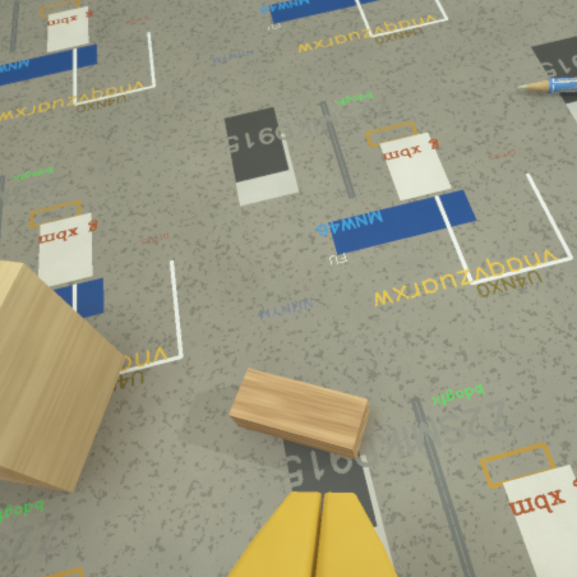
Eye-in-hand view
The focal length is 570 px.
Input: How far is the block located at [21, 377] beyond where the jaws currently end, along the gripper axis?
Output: 6.3 cm
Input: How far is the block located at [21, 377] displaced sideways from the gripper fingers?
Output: left by 10.1 cm
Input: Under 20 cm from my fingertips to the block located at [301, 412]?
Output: yes
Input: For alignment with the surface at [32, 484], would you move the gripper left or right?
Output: left
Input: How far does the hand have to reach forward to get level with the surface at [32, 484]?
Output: 7.6 cm
